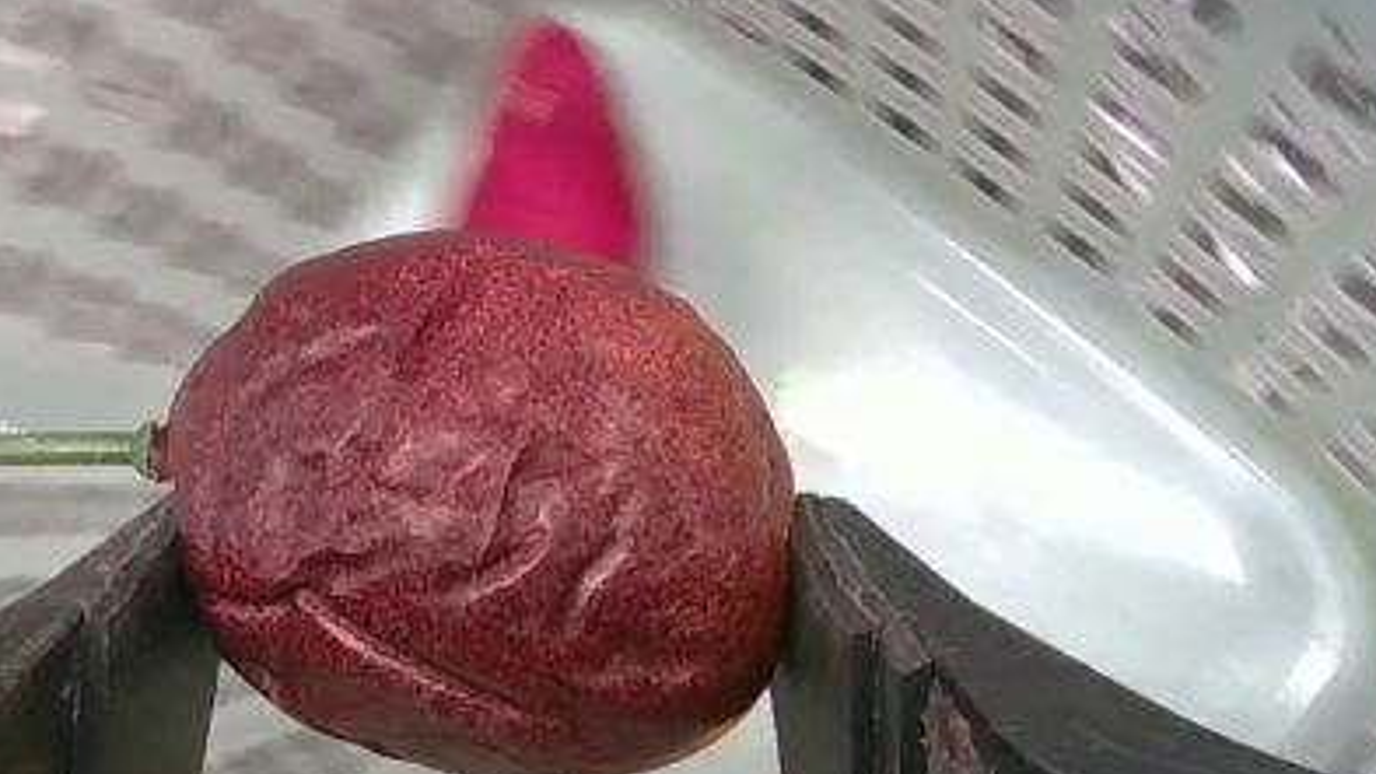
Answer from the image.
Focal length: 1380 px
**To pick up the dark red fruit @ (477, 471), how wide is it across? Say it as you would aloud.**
Six centimetres.

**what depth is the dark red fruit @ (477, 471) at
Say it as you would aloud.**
Twelve centimetres.

